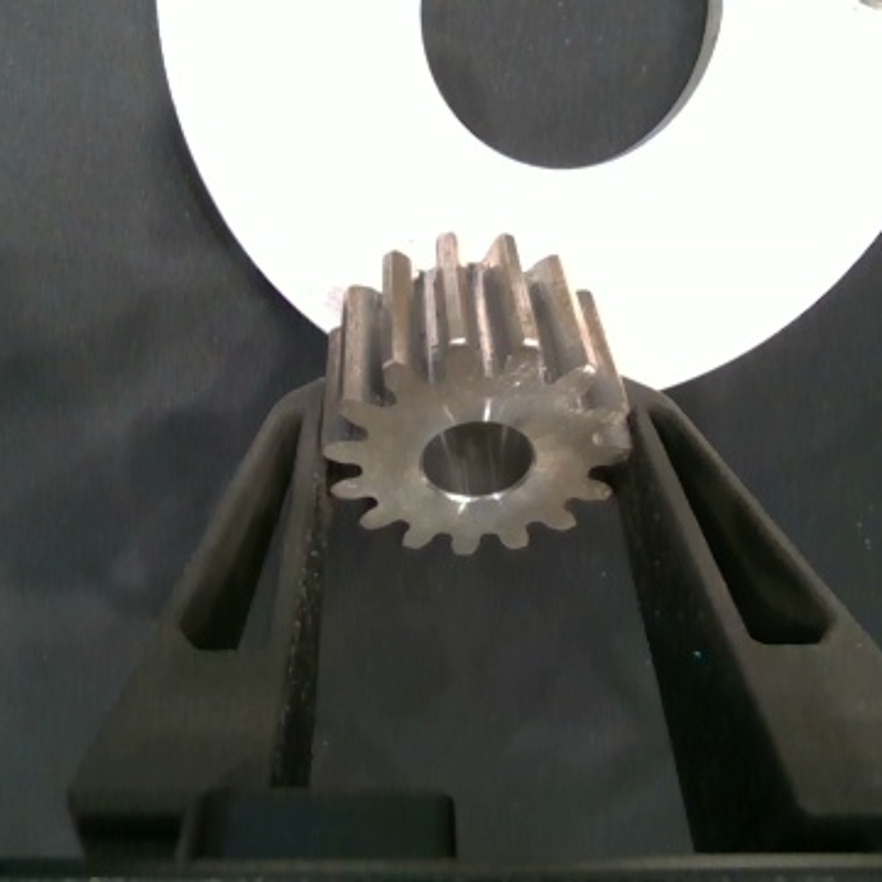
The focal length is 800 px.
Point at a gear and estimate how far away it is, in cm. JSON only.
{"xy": [476, 395], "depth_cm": 10.0}
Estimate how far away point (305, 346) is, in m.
0.156
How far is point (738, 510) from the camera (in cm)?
9.1
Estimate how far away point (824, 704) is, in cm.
6.9
